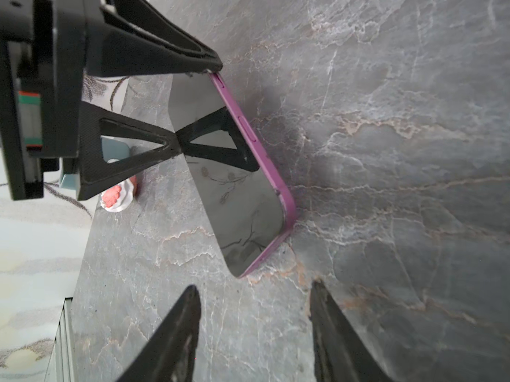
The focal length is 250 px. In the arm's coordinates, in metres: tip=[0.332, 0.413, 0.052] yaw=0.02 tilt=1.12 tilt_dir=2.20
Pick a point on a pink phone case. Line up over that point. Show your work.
Pink phone case: at (244, 127)
Spot straight below the gripper: (310, 290)
Gap right in the picture ≈ -0.011 m
Gap up in the picture ≈ 0.075 m
Picture right, in the arm's axes = (cos(yaw), sin(yaw)) = (cos(0.02), sin(0.02)) = (1.000, 0.020)
Picture up, in the arm's axes = (-sin(yaw), cos(yaw)) = (-0.020, 1.000)
Move = gap right · picture right + gap up · picture up = -0.011 · (1.000, 0.020) + 0.075 · (-0.020, 1.000) = (-0.012, 0.075) m
Target = tip + move = (0.332, 0.413) + (-0.012, 0.075) = (0.320, 0.488) m
Distance to move = √((-0.012)² + 0.075²) = 0.076 m
Lined up to begin with (within 0.02 m)? 0.076 ≥ 0.02, so no
